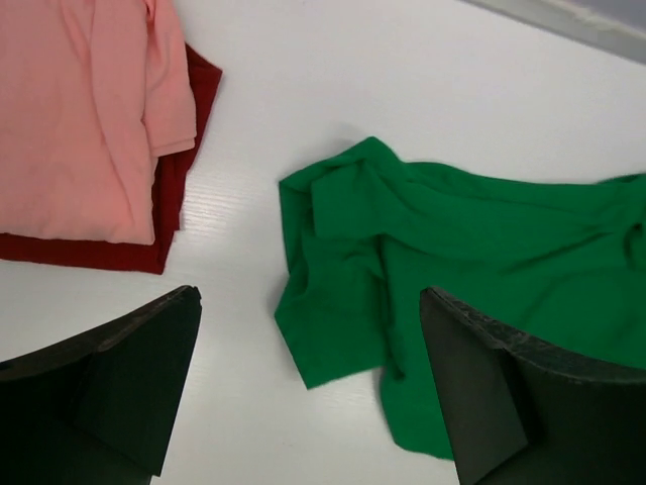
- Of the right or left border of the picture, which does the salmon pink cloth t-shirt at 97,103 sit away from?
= right
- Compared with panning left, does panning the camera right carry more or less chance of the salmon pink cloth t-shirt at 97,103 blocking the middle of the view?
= less
